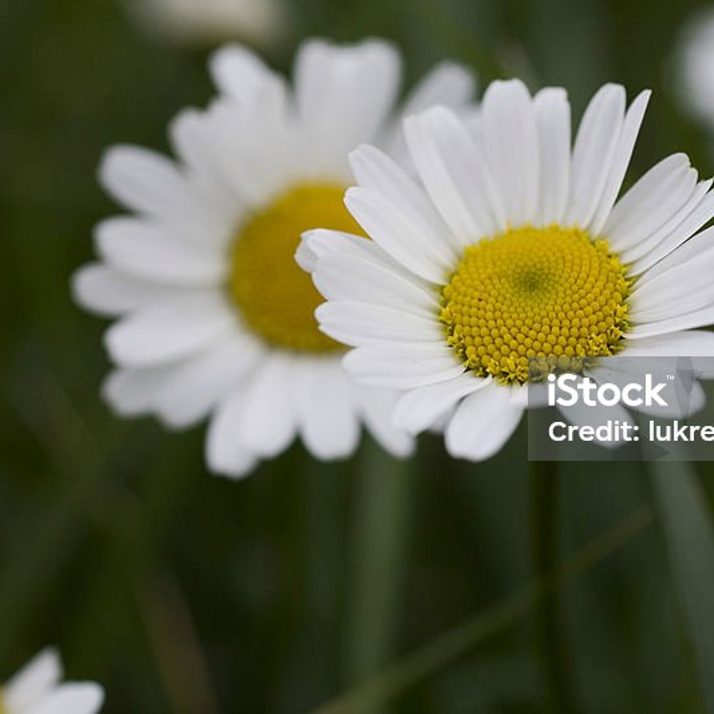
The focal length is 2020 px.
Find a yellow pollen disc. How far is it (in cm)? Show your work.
Location: (533, 302)
Endpoints: (442, 322), (626, 280)
Apparent size = sqrt((626 - 442)^2 + (322 - 280)^2) = 189 px
Physical size: about 1.6 cm
Distance from the camera = focal length * physical size / apparent size = 2020 * 1.6 / 189 = 17.1 cm
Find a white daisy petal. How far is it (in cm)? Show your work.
Location: (602, 156)
Endpoints: (582, 227), (619, 86)
Apparent size = sqrt((619 - 582)^2 + (227 - 86)^2) = 146 px
Physical size: about 1.3 cm
Distance from the camera = focal length * physical size / apparent size = 2020 * 1.3 / 146 = 18.0 cm
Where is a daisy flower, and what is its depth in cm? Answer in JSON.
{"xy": [524, 259], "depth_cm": 17.6}
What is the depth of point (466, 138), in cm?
17.8
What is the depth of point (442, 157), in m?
0.177
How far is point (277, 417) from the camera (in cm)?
19.8
